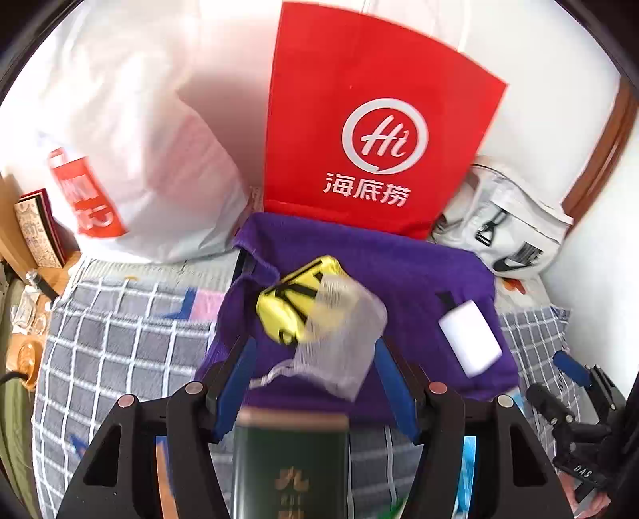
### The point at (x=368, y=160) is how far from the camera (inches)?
8.8 in

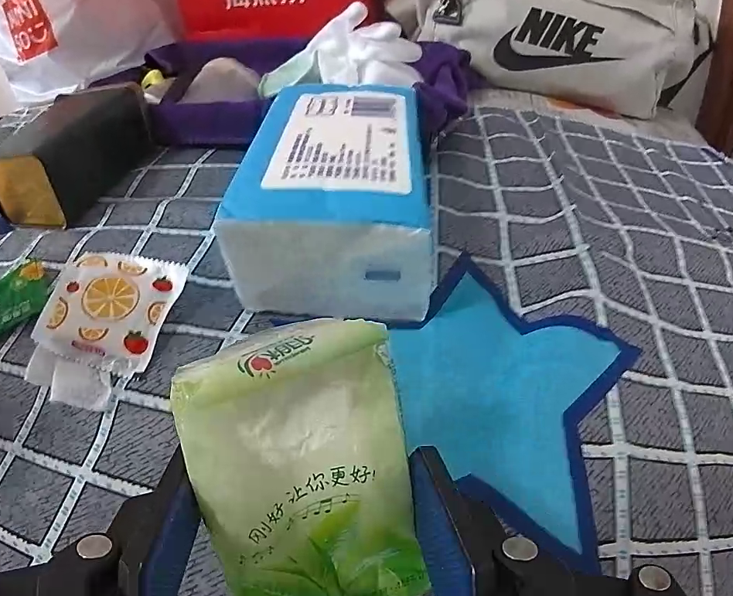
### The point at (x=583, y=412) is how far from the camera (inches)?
7.0 in

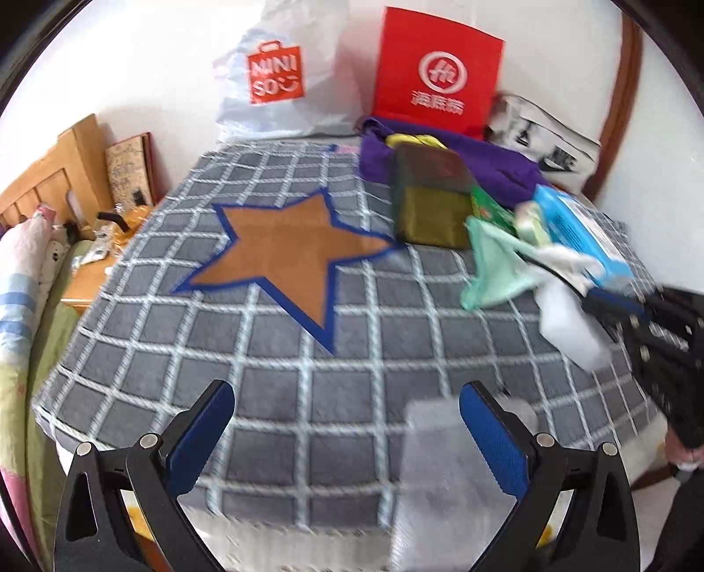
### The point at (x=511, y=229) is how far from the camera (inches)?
8.3 in

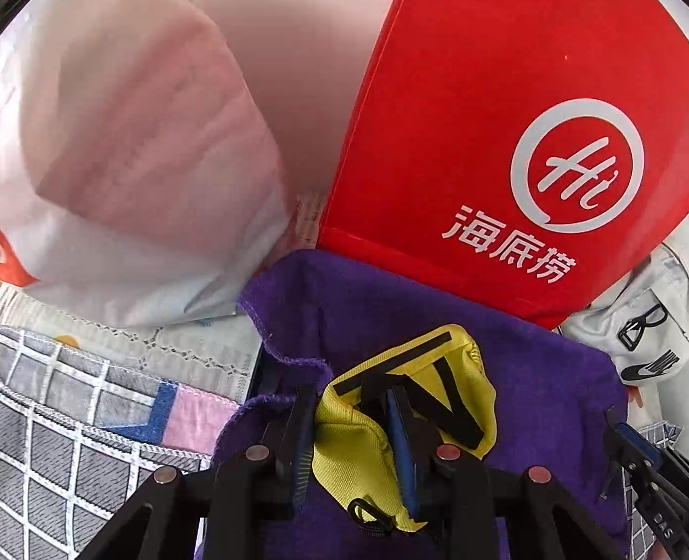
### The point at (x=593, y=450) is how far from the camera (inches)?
7.4 in

